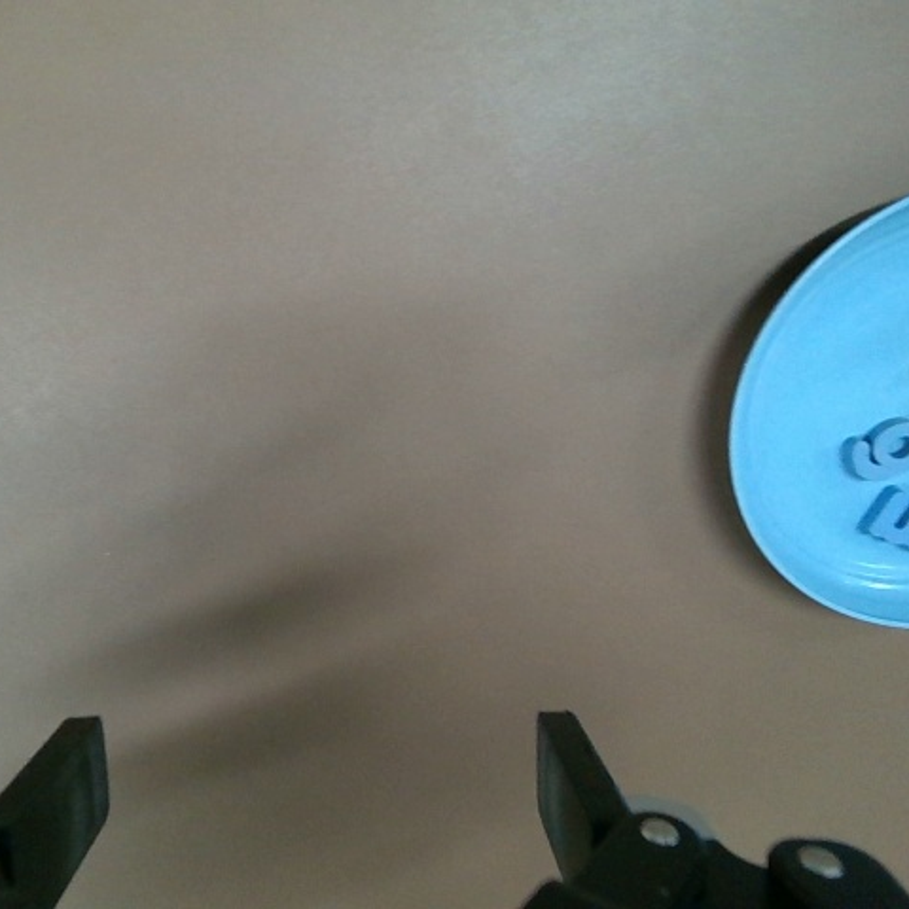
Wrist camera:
The gripper tips — how far from the blue plate at [849, 434], in cm? No need to be exact. 29 centimeters
